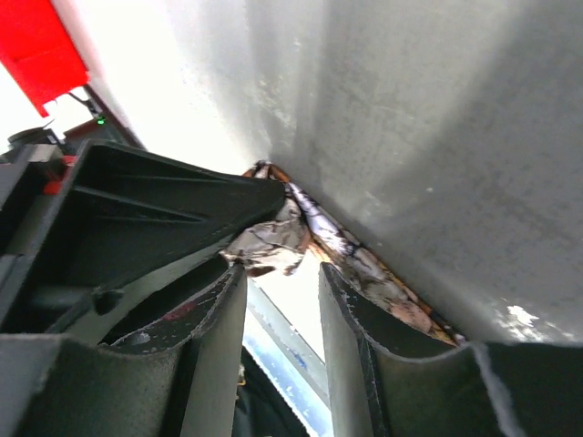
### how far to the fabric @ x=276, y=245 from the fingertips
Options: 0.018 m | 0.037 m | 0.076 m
0.018 m

